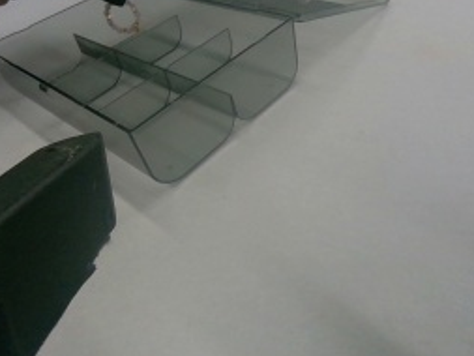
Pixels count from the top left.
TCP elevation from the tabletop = 7 cm
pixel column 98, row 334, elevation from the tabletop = 0 cm
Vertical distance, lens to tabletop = 15 cm
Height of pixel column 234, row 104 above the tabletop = 2 cm
